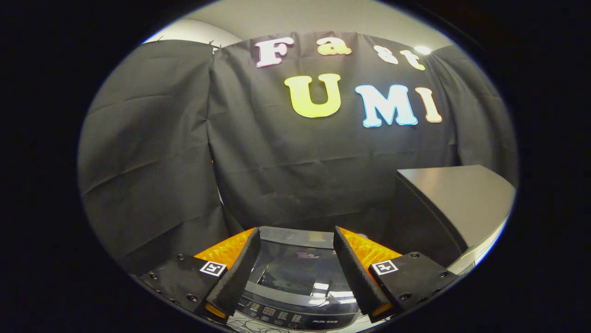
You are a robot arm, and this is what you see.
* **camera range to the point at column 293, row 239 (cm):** 39.5
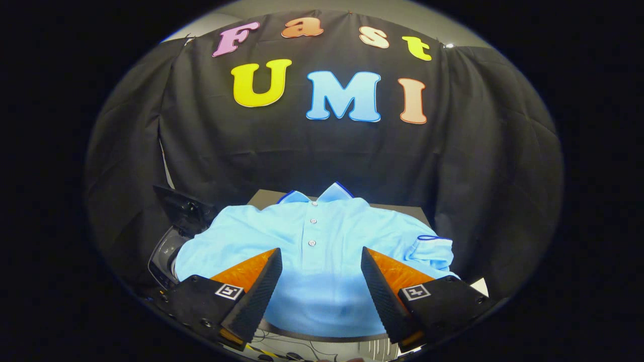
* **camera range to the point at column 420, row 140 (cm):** 75.9
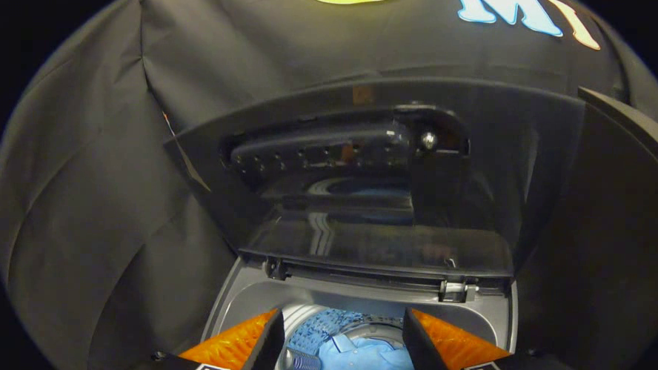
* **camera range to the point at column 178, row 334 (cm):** 51.7
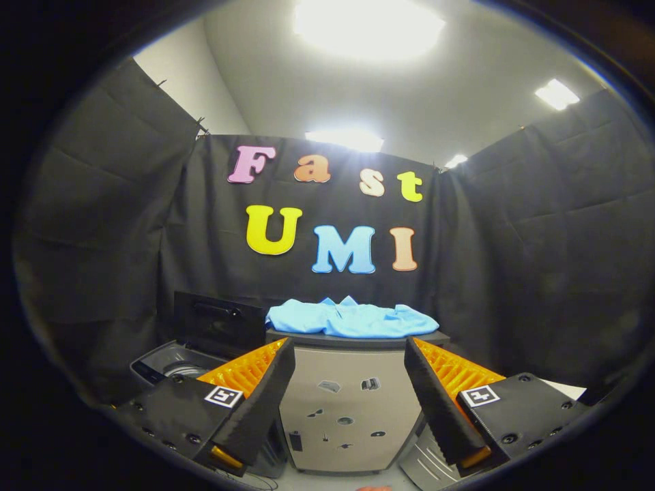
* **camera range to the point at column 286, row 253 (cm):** 125.3
